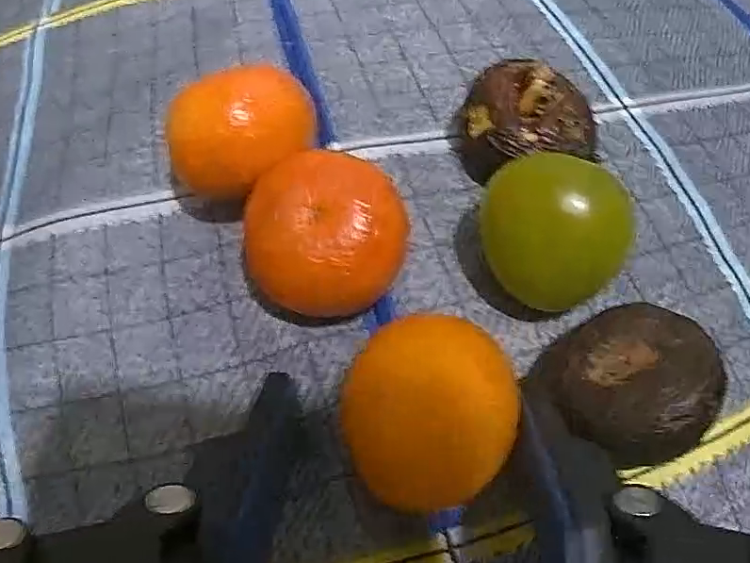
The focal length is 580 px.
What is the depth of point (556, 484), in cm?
8.1
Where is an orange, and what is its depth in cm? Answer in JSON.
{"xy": [432, 392], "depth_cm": 9.7}
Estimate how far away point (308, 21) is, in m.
0.201
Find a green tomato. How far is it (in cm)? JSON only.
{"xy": [558, 218], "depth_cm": 12.0}
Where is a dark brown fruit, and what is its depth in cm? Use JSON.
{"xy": [636, 380], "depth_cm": 10.6}
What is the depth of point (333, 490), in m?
0.113
